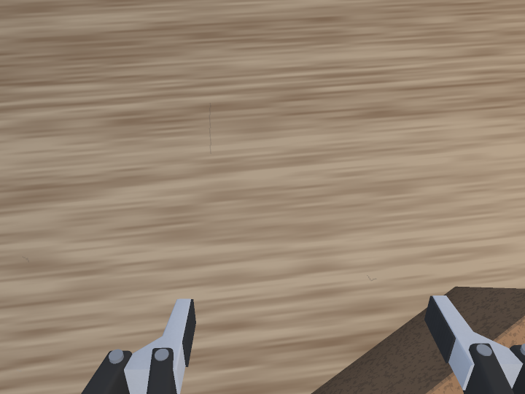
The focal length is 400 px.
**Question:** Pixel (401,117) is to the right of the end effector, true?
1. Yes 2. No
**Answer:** 1

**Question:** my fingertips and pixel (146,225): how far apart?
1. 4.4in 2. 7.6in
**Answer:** 1

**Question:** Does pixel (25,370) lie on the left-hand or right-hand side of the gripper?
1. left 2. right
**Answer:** 1

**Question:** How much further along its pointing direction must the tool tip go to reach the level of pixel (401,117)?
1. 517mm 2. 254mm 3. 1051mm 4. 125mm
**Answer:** 4

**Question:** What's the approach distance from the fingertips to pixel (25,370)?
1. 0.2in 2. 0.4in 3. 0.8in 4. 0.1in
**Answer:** 3

